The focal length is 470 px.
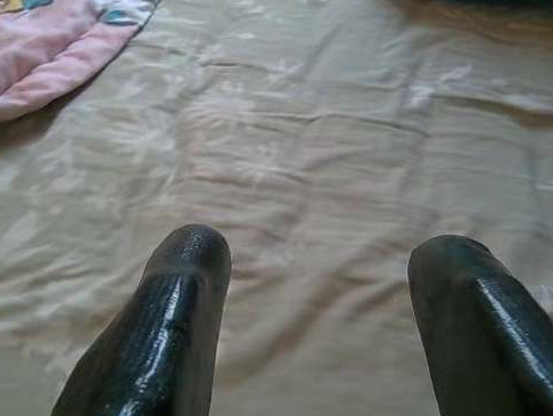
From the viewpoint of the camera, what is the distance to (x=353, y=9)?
748 millimetres

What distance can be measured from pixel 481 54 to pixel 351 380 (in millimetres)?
574

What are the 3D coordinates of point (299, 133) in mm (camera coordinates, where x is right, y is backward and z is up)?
(26, -538, 86)

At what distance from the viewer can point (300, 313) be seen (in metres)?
0.380

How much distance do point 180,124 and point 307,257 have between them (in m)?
0.221

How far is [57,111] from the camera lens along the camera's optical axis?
1.675 ft

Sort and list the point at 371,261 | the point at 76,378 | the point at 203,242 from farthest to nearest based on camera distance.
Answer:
the point at 371,261
the point at 203,242
the point at 76,378

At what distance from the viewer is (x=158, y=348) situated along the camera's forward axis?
2.40 inches

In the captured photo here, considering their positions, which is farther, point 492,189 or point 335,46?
point 335,46

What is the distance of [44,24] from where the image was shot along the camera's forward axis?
0.587 metres

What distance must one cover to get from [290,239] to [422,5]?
560mm

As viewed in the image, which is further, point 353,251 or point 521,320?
point 353,251

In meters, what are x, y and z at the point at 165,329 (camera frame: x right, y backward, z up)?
(-0.016, -0.064, -0.017)

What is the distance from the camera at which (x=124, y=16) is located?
630mm

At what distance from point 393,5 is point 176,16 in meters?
0.357

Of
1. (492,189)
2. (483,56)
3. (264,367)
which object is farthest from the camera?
(483,56)

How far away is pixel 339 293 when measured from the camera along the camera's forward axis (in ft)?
1.303

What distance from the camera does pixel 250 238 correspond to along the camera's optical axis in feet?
1.401

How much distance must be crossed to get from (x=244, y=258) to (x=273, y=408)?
13.5cm

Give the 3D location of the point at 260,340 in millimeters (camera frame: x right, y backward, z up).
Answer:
(-14, -360, -105)

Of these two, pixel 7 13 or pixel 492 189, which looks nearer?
pixel 492 189

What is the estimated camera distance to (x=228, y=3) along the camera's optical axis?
2.352 feet

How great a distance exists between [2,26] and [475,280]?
0.658 metres
